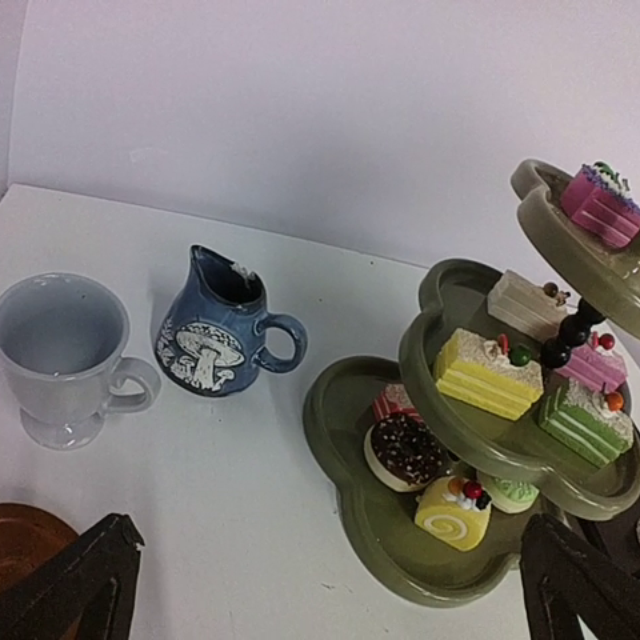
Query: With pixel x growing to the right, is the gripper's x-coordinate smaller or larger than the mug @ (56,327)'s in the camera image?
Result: larger
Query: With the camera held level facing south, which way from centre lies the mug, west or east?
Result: east
